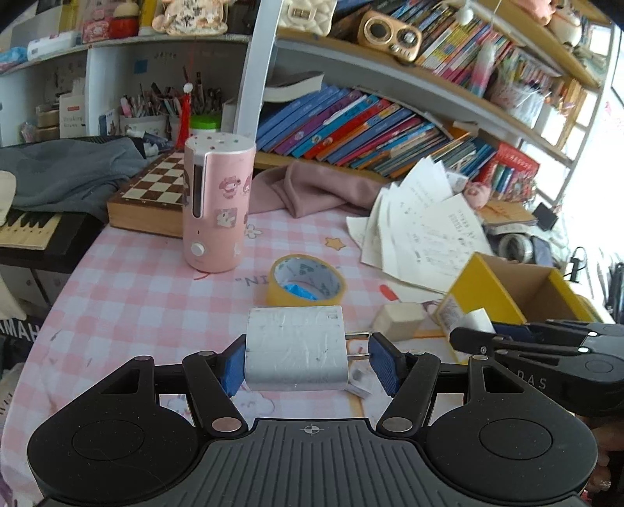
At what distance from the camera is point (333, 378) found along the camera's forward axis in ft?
0.409

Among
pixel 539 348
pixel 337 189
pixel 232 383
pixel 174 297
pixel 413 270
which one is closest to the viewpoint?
pixel 232 383

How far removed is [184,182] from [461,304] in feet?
1.240

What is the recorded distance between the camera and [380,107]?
0.592 m

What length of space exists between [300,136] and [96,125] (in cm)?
53.4

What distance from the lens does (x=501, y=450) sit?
1.73 inches

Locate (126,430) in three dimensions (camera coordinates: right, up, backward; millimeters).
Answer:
(-44, -38, -50)

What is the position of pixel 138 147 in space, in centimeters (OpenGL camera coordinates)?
(-38.4, 26.7, -51.5)

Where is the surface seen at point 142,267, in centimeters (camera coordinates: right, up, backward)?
(-22.9, 0.2, -34.3)

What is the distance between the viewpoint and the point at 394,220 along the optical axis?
21.62 inches

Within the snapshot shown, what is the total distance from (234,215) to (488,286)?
0.316 meters

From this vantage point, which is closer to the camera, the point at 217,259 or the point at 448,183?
the point at 217,259

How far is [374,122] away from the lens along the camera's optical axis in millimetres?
613

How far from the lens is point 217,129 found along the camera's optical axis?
0.583 meters

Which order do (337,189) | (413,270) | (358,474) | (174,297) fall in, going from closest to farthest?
(358,474) < (174,297) < (413,270) < (337,189)

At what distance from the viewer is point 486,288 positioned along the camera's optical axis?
310mm

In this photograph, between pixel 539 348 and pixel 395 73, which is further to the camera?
pixel 395 73

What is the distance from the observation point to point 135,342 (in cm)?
26.2

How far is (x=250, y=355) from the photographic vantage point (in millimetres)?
128

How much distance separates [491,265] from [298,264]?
0.269m

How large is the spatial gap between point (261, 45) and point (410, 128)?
1.303 ft

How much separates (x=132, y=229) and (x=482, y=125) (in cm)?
101.4

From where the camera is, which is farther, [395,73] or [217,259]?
[395,73]
